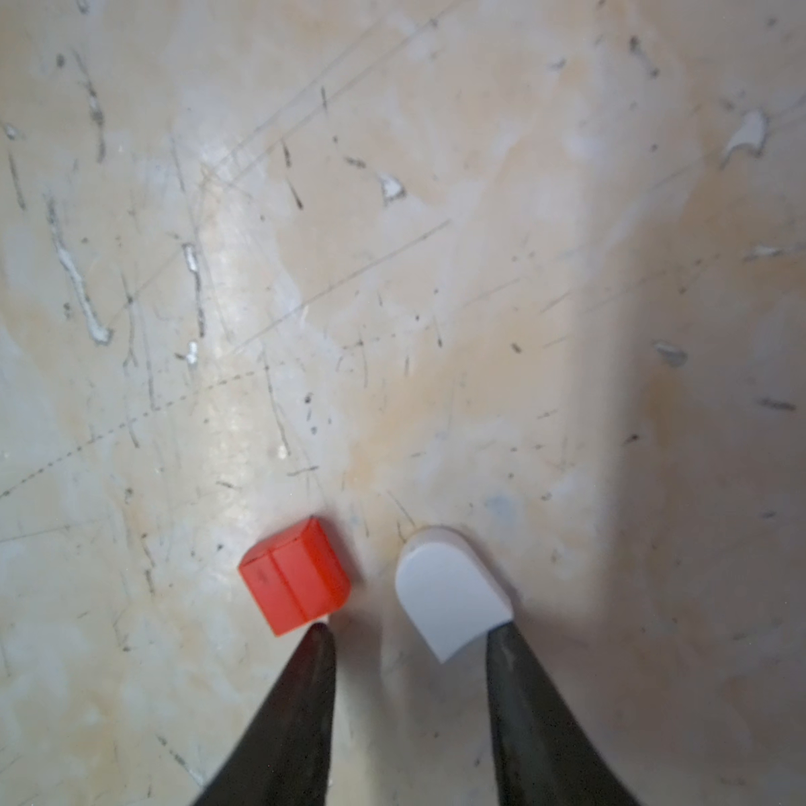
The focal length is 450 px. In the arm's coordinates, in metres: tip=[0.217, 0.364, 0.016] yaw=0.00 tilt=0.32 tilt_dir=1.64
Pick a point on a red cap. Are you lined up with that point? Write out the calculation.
Red cap: at (293, 576)
Going straight down, the gripper lands at: (412, 638)
Offset right in the image ≈ -0.024 m
Offset up in the image ≈ 0.017 m
Image right, in the arm's axes = (cos(yaw), sin(yaw)) = (cos(0.00), sin(0.00)) = (1.000, 0.000)
Image up, in the arm's axes = (-sin(yaw), cos(yaw)) = (0.000, 1.000)
Move = offset right × image right + offset up × image up = -0.024 × (1.000, 0.000) + 0.017 × (0.000, 1.000) = (-0.024, 0.017) m
Goal = tip + move = (0.217, 0.364) + (-0.024, 0.017) = (0.193, 0.381) m
Distance to move = √((-0.024)² + 0.017²) = 0.029 m
Lined up (within 0.02 m)? 0.029 ≥ 0.02, so no
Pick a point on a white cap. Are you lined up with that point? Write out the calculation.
White cap: at (449, 588)
Going straight down, the gripper lands at: (412, 638)
Offset right in the image ≈ 0.007 m
Offset up in the image ≈ 0.013 m
Image right, in the arm's axes = (cos(yaw), sin(yaw)) = (cos(0.00), sin(0.00)) = (1.000, 0.000)
Image up, in the arm's axes = (-sin(yaw), cos(yaw)) = (0.000, 1.000)
Move = offset right × image right + offset up × image up = 0.007 × (1.000, 0.000) + 0.013 × (0.000, 1.000) = (0.007, 0.013) m
Goal = tip + move = (0.217, 0.364) + (0.007, 0.013) = (0.224, 0.377) m
Distance to move = √(0.007² + 0.013²) = 0.015 m
Lined up (within 0.02 m)? 0.015 < 0.02, so yes
